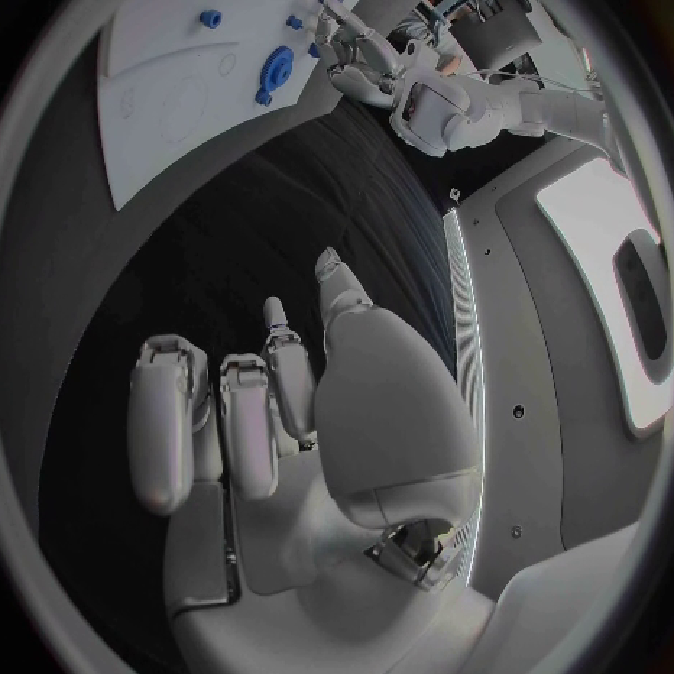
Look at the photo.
pixel <203, 207> distance from viewpoint: 44.5 cm.
distant one of pixel <438, 224>, pixel <279, 282>: Pixel <438, 224>.
pixel <233, 198> z distance from camera: 52.0 cm.
pixel <434, 263> depth: 170.9 cm.
pixel <298, 193> range from camera: 72.1 cm.
